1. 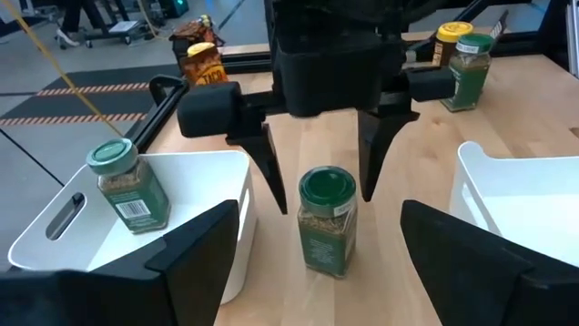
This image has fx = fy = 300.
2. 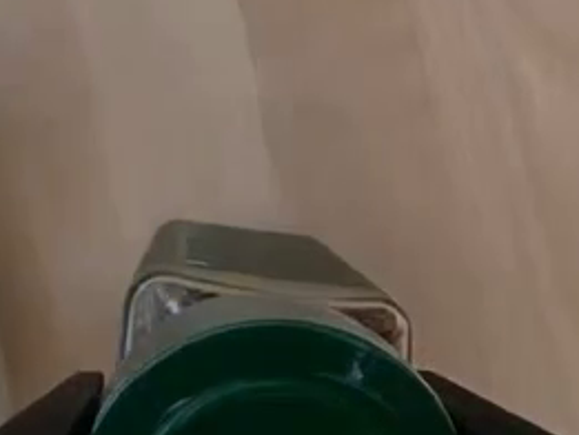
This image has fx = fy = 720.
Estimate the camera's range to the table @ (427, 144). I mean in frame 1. 41.3 centimeters
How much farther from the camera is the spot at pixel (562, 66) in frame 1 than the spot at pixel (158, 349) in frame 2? 45.1 centimeters
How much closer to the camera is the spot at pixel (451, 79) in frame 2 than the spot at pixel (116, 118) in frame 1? 221.5 centimeters
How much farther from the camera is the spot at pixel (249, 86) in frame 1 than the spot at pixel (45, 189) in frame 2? 41.4 centimeters
